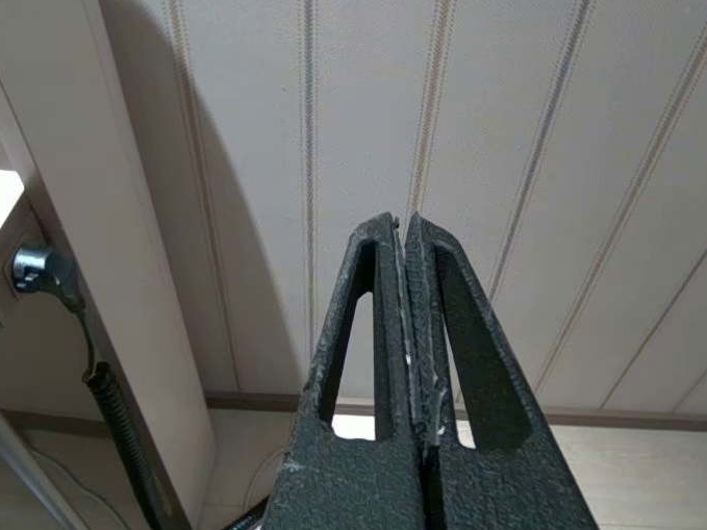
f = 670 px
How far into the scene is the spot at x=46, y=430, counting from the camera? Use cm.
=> about 117.7 cm
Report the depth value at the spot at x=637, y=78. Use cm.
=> about 58.0 cm
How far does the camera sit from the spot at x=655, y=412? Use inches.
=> about 41.1 in
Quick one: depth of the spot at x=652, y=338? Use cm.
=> about 87.1 cm
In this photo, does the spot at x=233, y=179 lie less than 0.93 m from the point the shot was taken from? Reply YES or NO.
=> YES
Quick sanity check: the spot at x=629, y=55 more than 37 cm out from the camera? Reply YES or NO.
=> YES
